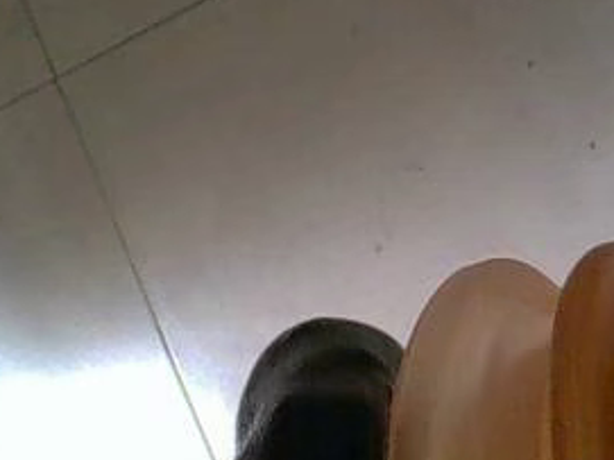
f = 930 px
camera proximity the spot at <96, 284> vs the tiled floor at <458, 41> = tiled floor at <458, 41>
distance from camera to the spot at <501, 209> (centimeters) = 62.6
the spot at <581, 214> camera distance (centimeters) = 60.4
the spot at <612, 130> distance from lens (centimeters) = 58.9
